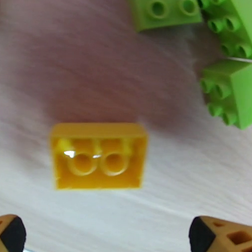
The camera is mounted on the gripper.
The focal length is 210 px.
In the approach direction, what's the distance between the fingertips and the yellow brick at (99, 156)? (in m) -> I'd say 0.029 meters.
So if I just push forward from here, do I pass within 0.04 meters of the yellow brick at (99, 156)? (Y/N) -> Y.
